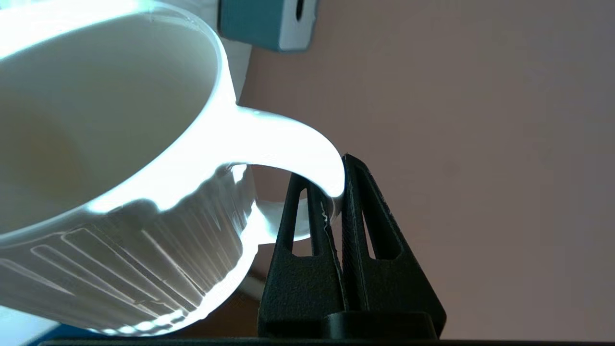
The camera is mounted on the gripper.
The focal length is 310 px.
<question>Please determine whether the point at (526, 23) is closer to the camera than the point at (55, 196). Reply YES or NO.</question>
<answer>NO</answer>
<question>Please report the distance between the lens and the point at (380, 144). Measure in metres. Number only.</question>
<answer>0.479</answer>
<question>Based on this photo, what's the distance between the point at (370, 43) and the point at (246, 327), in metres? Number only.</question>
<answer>0.614</answer>
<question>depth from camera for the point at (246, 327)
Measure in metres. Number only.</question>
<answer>0.671</answer>
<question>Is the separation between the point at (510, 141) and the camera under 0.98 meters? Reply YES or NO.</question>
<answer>YES</answer>
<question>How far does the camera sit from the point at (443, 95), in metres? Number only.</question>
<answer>0.418</answer>
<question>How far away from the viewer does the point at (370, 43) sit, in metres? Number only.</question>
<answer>0.431</answer>
